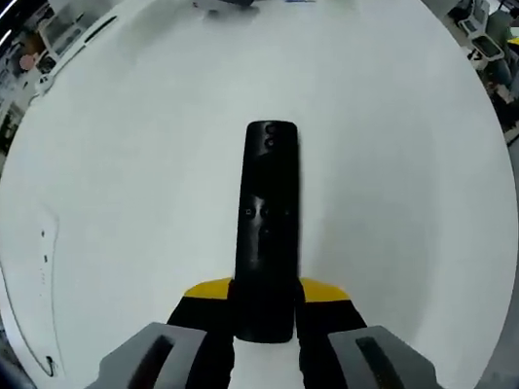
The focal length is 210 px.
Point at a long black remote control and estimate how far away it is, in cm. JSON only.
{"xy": [265, 282], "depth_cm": 10.4}
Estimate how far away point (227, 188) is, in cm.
14.9
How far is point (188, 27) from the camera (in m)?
0.232
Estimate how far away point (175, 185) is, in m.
0.151
